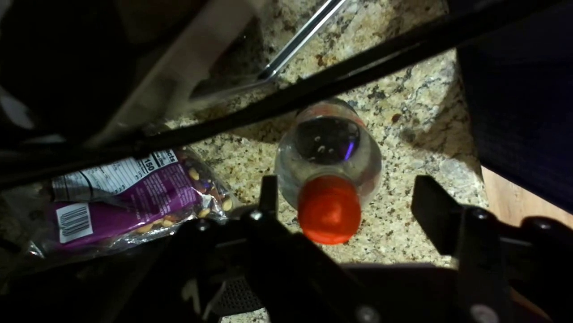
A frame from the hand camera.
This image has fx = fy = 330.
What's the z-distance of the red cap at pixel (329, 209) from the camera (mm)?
143 mm
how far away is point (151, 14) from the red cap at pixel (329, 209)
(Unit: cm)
10.2 cm
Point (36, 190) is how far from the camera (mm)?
307 mm
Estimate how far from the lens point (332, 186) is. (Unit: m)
0.147 m
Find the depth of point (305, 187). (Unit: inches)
6.1 in
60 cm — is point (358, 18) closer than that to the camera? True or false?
True
